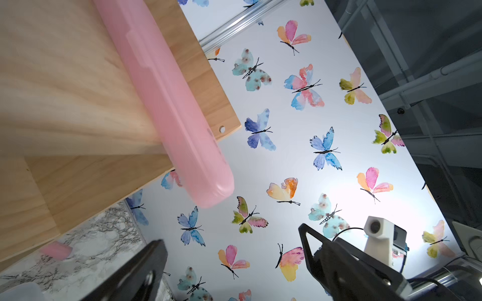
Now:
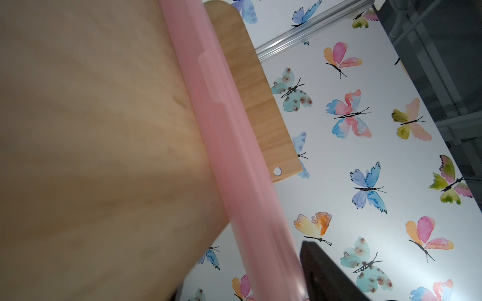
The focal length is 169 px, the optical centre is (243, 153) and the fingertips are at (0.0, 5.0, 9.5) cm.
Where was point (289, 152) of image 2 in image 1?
[229, 112]
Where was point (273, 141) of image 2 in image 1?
[215, 105]
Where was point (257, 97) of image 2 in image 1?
[198, 70]
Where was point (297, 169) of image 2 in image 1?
[237, 124]
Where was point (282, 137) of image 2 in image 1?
[222, 101]
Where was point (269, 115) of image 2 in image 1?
[210, 83]
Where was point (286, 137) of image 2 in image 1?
[225, 100]
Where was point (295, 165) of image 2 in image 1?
[235, 122]
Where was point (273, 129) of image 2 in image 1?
[214, 95]
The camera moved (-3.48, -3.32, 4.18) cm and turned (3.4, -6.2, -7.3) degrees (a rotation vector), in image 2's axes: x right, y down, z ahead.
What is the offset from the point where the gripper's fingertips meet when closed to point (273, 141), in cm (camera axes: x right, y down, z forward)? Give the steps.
Same point in image 1: (215, 105)
Lens distortion: small
Without the rotation = (215, 105) rotated by (-3.4, 6.2, 7.3) degrees = (239, 114)
Parallax in x = 239 - 273 = -34 px
Pixels from centre = 239 - 243 = -4 px
Depth = (focal length · move right - pixels from centre · move ahead) / parallax = (169 · (-3.48) - (-4) · 4.18) / (-34) = (-588.12 - (-16.72)) / (-34) = -571.4 / (-34) = 16.8 cm
Right of the camera = (x - centre x) · depth / focal length = (273 - 243) · 16.8 / 169 = 3.0 cm
Down from the camera = (y - centre y) · depth / focal length = (141 - 153) · 16.8 / 169 = -1.2 cm
From the fingertips = (right, down, depth) - fingertips = (3.0, -1.2, 16.8) - (0.0, 5.0, 9.5) = (3.0, -6.2, 7.3) cm
Between the fingers? no
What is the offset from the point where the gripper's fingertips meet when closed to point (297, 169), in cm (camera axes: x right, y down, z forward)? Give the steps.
Same point in image 1: (237, 124)
Lens distortion: small
Without the rotation = (237, 124) rotated by (-3.4, 6.2, 7.3) degrees = (258, 135)
Parallax in x = 258 - 297 = -39 px
Pixels from centre = 258 - 243 = 15 px
Depth = (focal length · move right - pixels from centre · move ahead) / parallax = (169 · (-3.48) - 15 · 4.18) / (-39) = (-588.12 - 62.7) / (-39) = -650.82 / (-39) = 16.7 cm
Right of the camera = (x - centre x) · depth / focal length = (297 - 243) · 16.7 / 169 = 5.3 cm
Down from the camera = (y - centre y) · depth / focal length = (169 - 153) · 16.7 / 169 = 1.6 cm
From the fingertips = (right, down, depth) - fingertips = (5.3, 1.6, 16.7) - (0.0, 5.0, 9.5) = (5.3, -3.4, 7.2) cm
Between the fingers? no
